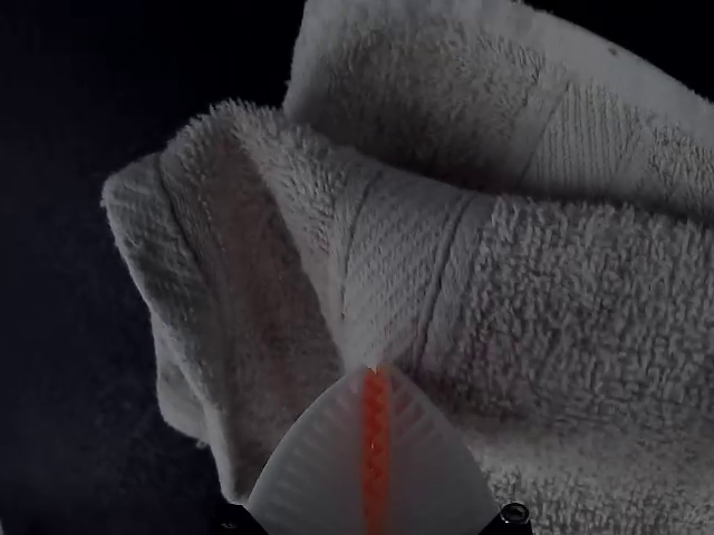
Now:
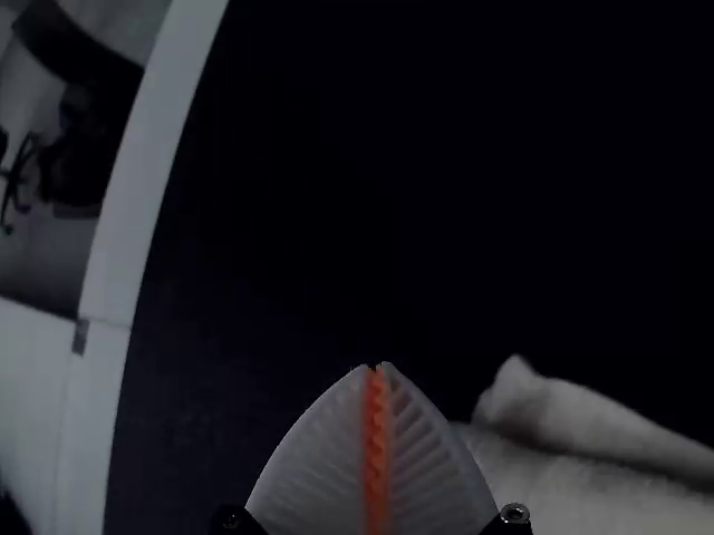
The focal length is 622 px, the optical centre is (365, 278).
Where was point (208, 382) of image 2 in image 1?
[18, 182]
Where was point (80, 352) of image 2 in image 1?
out of view
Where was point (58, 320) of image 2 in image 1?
out of view
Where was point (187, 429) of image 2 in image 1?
[8, 250]
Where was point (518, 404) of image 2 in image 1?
[345, 90]
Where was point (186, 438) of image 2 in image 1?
[8, 262]
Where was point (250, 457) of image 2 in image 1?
[54, 273]
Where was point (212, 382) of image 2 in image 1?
[21, 181]
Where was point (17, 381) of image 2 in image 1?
out of view
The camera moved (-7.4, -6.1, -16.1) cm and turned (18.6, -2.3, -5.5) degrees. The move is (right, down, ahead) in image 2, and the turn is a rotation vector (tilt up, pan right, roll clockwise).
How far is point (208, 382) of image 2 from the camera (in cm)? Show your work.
In image 1: (18, 182)
Lens distortion: too large to triangulate
Depth ≈ 51.0 cm
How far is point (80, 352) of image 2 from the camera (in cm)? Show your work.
In image 1: out of view, so can't triangulate
Depth ≈ 71.8 cm
